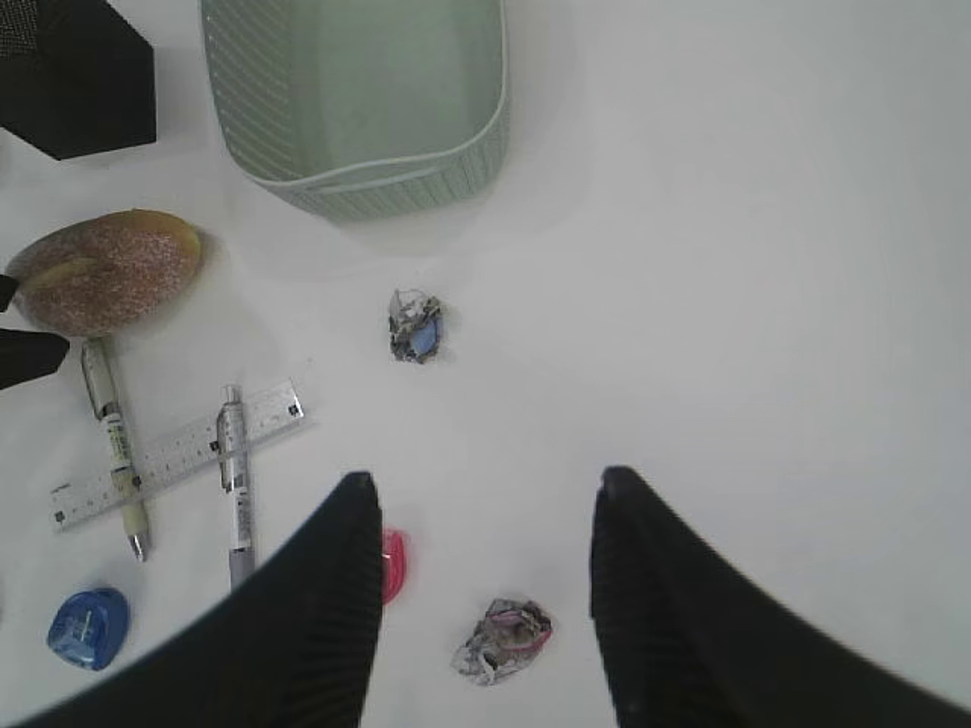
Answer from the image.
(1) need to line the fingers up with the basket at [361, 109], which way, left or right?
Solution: I'd say left.
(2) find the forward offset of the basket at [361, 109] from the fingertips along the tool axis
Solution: Around 15.5in to go.
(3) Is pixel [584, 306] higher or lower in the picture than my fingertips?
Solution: In the picture, pixel [584, 306] appears higher than the fingertips.
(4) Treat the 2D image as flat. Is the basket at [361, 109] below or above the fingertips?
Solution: The basket at [361, 109] appears above the fingertips in the 2D image.
